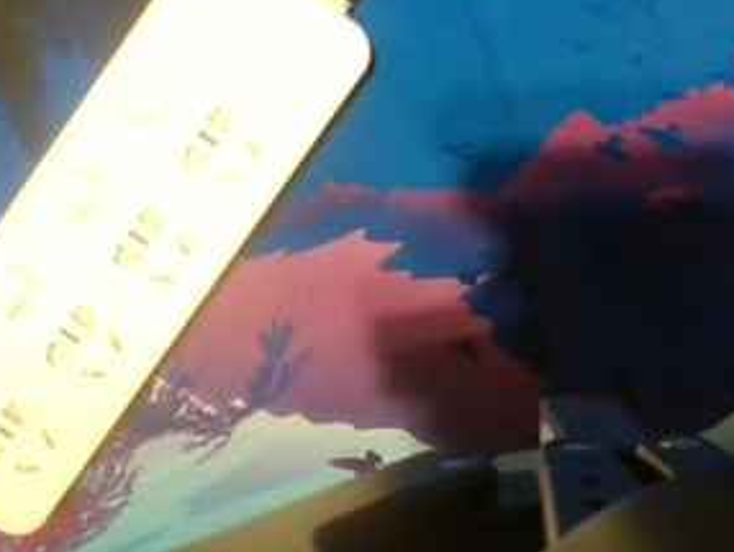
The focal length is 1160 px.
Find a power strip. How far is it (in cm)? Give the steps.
Pixel: (127, 224)
Edges: (132, 28), (309, 151)
Apparent span = sqrt((309 - 132)^2 + (151 - 28)^2) = 216 px
Physical span ≈ 7.4 cm
Distance = focal length * physical span / apparent span = 1160 * 7.4 / 216 = 39.7 cm
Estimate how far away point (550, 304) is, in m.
0.431
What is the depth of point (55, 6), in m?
0.413
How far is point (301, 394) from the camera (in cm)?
43.8
